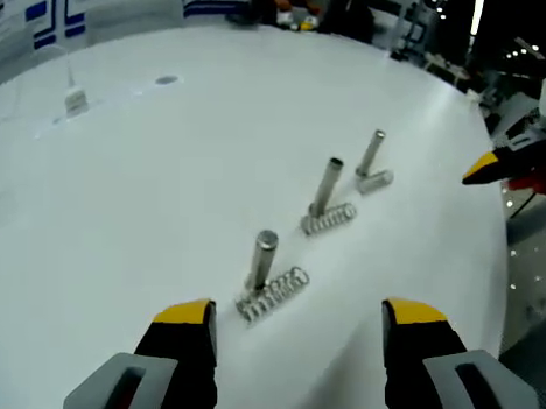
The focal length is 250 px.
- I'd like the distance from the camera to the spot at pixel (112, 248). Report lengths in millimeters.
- I'd estimate 161 millimeters.
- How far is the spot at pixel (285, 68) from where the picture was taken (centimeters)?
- It's about 50.8 centimeters away.
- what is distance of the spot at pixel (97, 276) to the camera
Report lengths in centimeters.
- Estimated at 14.3 centimeters.
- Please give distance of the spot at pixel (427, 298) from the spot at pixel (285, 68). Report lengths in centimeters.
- Roughly 53.2 centimeters.
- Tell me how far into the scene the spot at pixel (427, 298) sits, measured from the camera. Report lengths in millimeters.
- The camera is 172 millimeters from the spot at pixel (427, 298).
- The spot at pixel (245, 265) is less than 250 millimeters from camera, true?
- Yes.
